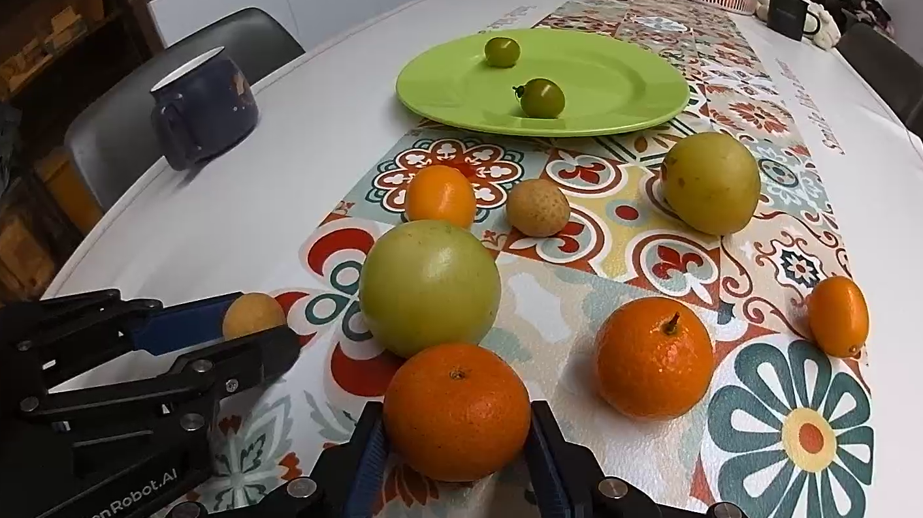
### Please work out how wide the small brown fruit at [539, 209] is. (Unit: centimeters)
2.7

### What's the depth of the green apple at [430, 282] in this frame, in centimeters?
12.1

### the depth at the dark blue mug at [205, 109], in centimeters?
25.5

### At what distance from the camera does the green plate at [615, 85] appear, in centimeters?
25.6

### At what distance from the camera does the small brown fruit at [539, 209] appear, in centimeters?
16.1

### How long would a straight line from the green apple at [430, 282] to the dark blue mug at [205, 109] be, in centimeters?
28.4

